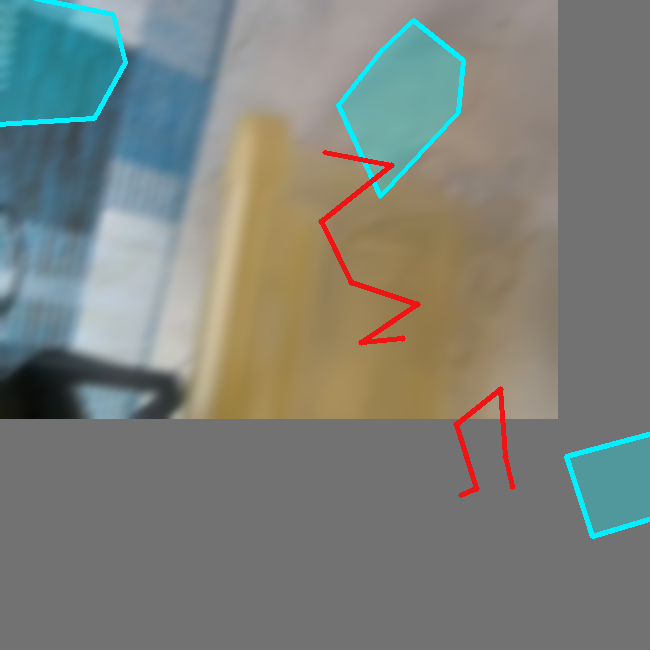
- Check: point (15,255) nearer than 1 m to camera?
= Yes
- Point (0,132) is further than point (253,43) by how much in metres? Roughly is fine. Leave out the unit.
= 0.06
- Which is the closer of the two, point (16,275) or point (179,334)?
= point (179,334)
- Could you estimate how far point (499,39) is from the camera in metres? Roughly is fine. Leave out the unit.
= 0.16
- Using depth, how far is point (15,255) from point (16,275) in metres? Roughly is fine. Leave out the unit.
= 0.03
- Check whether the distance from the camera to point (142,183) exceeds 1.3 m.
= No
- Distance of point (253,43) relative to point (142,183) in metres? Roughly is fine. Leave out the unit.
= 0.27
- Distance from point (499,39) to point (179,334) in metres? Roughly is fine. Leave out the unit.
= 0.38
